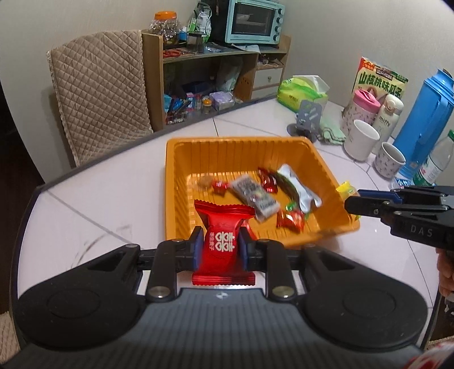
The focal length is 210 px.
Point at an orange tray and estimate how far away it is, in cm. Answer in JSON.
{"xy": [226, 159], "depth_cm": 38.4}
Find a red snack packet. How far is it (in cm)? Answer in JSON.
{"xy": [268, 181], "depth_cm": 37.5}
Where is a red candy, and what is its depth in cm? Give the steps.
Position in the image: (292, 219)
Opposite edges: (289, 229), (291, 210)
Apparent span = sqrt((291 - 289)^2 + (229 - 210)^2) = 19 px
Physical span ≈ 3.0 cm
Distance from the camera = focal length * physical span / apparent span = 210 * 3.0 / 19 = 33.2 cm
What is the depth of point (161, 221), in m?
0.318
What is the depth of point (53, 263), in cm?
23.3
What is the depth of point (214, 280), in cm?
13.7
